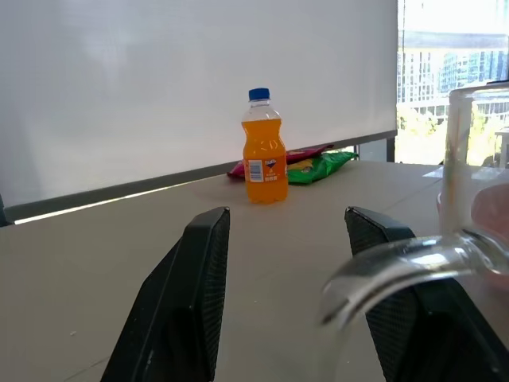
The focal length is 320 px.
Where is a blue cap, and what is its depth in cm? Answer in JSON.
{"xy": [259, 94], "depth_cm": 43.1}
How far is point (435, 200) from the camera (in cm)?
40.2
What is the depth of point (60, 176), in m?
0.618
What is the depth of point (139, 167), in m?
0.707
